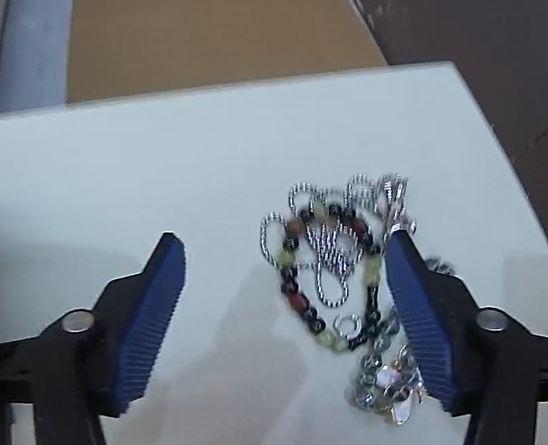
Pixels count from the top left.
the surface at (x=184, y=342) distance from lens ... 18.2 centimeters
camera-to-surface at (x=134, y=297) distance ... 8.7 centimeters
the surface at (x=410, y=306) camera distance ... 9.5 centimeters
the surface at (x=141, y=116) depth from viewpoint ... 21.5 centimeters
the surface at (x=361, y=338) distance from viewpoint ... 19.7 centimeters
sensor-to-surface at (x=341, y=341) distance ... 19.3 centimeters
